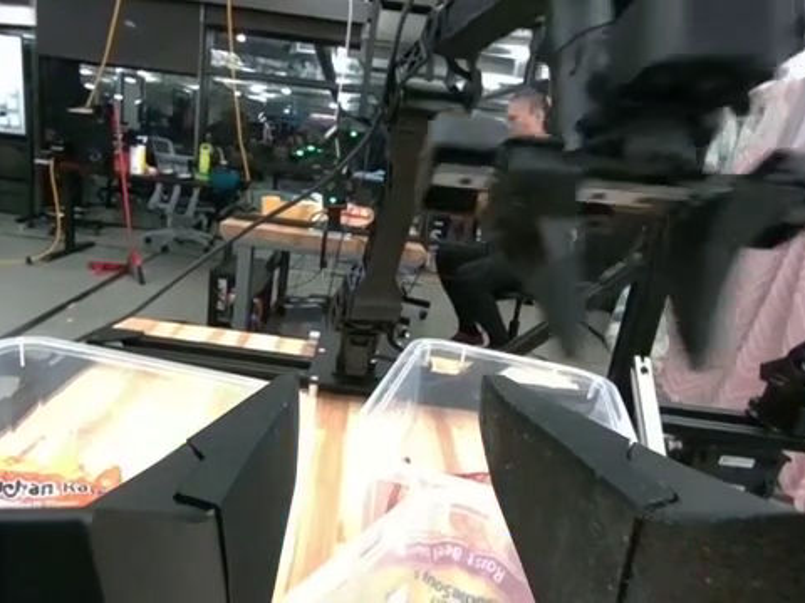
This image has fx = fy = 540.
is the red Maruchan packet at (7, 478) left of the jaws Yes.
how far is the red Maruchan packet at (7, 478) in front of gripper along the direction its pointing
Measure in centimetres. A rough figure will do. 15
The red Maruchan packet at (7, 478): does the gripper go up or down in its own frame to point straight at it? down
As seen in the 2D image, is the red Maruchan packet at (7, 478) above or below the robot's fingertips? Below.
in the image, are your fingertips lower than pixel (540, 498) No.
